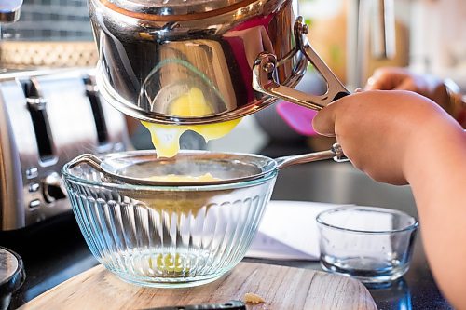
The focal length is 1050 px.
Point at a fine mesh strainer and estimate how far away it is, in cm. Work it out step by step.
Location: (195, 166)
Opposite edges: (68, 168), (346, 158)
Apparent size = sqrt((346 - 68)^2 + (168 - 158)^2) = 278 px
Real size ≈ 29.3 cm
Depth = focal length * real size / apparent size = 1050 * 29.3 / 278 = 110.7 cm
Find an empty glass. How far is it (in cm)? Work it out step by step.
Location: (366, 243)
Opposite edges: (321, 237), (412, 248)
Apparent size = sqrt((412 - 321)^2 + (248 - 237)^2) = 92 px
Real size ≈ 9.7 cm
Depth = focal length * real size / apparent size = 1050 * 9.7 / 92 = 110.7 cm
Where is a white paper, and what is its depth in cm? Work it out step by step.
Location: (289, 231)
Opposite edges: (246, 256), (343, 205)
Apparent size = sqrt((343 - 246)^2 + (256 - 205)^2) = 110 px
Real size ≈ 12.8 cm
Depth = focal length * real size / apparent size = 1050 * 12.8 / 110 = 122.2 cm
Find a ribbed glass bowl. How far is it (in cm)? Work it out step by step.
Location: (167, 225)
Opposite edges: (77, 222), (254, 231)
Apparent size = sqrt((254 - 77)^2 + (231 - 222)^2) = 177 px
Real size ≈ 17.0 cm
Depth = focal length * real size / apparent size = 1050 * 17.0 / 177 = 100.8 cm
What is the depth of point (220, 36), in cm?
93.8
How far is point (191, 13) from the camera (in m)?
0.93
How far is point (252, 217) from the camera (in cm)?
103.2
